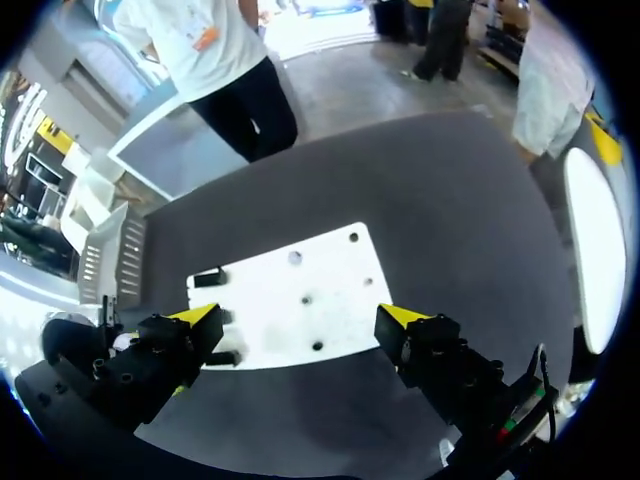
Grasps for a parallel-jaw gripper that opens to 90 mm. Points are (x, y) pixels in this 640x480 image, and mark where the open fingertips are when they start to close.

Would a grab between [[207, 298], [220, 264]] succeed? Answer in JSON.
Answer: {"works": true}

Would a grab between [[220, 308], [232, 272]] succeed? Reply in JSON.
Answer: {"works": false, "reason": "slips"}

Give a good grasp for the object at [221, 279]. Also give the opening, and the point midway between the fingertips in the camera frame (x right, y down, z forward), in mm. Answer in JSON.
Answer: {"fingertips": [[212, 268], [216, 294]], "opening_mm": 41, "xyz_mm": [-140, 71, 291]}

